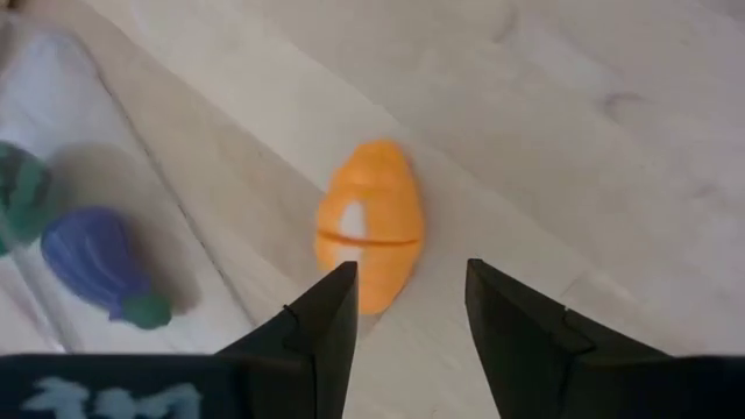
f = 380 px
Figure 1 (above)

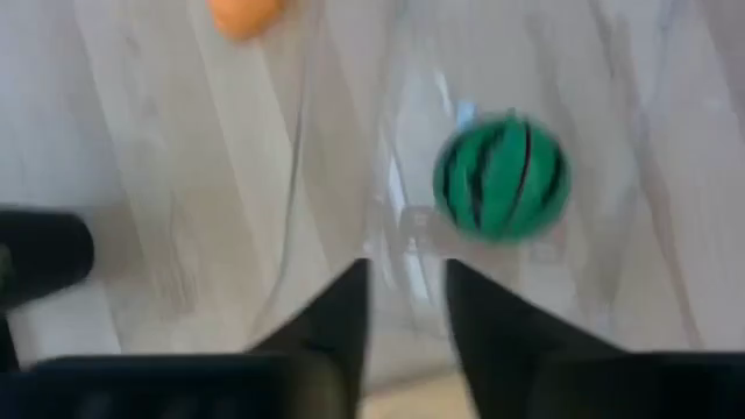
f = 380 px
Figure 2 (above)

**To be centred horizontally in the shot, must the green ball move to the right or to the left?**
Left

